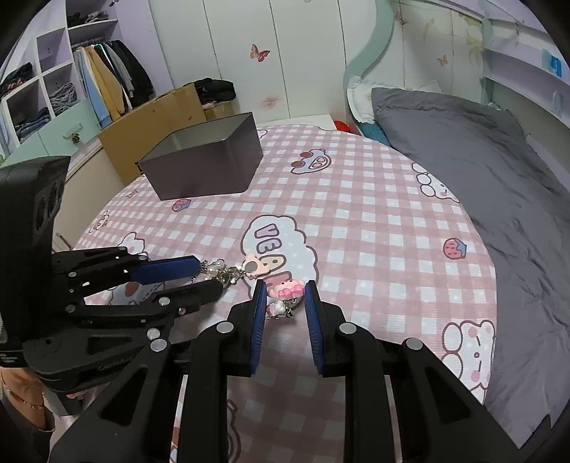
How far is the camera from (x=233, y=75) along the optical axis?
1.119 meters

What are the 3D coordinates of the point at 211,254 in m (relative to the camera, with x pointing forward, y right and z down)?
(0.189, -0.065, 0.021)

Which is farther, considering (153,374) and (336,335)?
(336,335)

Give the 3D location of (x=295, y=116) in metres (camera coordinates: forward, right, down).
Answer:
(1.329, 0.078, -0.770)

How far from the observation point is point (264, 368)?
4.56 inches

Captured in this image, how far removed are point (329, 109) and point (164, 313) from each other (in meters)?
1.492

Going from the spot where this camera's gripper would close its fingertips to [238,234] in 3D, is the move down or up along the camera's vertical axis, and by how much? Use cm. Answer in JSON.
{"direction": "up", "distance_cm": 3.4}

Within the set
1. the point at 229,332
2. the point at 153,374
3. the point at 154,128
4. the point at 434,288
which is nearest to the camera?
the point at 153,374

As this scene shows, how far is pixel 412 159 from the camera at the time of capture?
0.624 m

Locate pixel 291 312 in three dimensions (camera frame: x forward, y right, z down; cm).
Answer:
(12.3, 0.4, 4.7)

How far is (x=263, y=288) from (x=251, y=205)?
13.1cm

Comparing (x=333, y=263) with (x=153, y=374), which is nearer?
(x=153, y=374)

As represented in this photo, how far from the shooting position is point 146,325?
0.291 feet

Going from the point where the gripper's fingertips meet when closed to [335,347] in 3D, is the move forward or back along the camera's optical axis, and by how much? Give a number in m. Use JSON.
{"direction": "back", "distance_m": 0.058}

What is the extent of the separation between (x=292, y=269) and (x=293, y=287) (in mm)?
38

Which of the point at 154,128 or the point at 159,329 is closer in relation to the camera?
the point at 159,329

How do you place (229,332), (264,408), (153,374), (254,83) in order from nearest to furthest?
(153,374) → (229,332) → (264,408) → (254,83)

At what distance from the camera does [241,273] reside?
0.549 ft

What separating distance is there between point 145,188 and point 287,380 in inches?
14.08

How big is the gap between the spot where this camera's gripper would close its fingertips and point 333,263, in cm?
5.0

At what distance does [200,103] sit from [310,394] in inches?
50.21

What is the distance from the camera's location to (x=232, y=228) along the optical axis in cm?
20.8

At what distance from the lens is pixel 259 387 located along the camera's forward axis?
10.7 cm

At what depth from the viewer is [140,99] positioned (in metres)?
0.971

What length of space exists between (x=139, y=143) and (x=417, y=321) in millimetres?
1039

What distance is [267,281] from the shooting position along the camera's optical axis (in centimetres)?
16.0

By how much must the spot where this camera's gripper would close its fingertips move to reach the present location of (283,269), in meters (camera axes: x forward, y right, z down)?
(0.036, -0.002, -0.008)
